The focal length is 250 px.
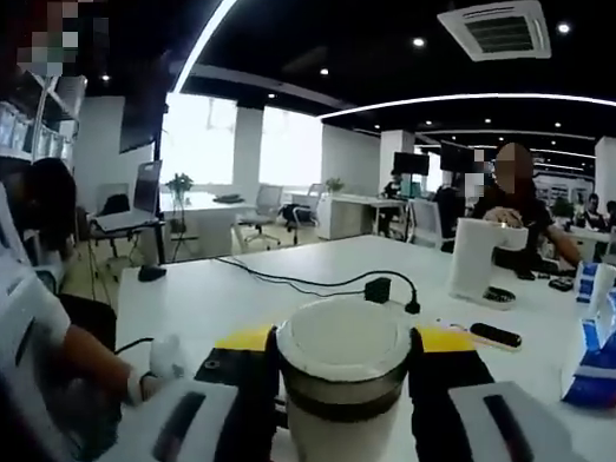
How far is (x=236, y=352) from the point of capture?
0.084m

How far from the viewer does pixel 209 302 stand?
545 mm

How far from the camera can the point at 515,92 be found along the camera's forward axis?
94.06 inches

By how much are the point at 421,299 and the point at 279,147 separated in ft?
17.657

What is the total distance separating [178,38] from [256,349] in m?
3.818

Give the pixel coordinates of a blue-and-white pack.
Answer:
(611, 349)

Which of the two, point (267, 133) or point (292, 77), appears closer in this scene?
point (292, 77)

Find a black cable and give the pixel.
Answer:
(305,283)

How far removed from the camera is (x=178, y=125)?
4047mm

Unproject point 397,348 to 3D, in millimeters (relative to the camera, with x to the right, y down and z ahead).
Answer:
(33, 46, 85)

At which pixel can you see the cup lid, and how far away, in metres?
[342, 349], 0.087 metres

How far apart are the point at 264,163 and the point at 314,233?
2115 mm

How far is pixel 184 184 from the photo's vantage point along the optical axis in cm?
293.8

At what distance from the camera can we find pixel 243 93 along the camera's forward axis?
4.612m

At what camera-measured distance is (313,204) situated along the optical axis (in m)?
3.483

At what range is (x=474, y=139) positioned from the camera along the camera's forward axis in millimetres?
4771

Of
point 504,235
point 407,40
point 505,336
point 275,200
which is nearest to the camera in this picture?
point 505,336

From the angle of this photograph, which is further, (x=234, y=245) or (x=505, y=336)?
(x=234, y=245)

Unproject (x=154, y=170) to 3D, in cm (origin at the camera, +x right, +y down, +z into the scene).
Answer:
(-70.1, -25.7, 94.0)

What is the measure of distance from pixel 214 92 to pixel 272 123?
1543 mm
